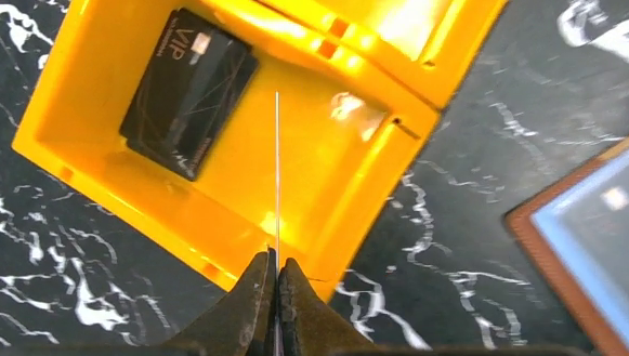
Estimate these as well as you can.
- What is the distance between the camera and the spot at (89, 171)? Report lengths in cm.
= 23.0
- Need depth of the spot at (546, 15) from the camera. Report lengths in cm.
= 26.0
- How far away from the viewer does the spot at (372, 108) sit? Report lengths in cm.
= 27.4
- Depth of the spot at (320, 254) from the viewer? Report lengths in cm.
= 24.0
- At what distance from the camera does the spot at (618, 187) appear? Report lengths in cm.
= 24.7
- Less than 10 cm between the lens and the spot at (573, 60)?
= nope
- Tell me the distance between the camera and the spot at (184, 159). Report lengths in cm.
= 28.8
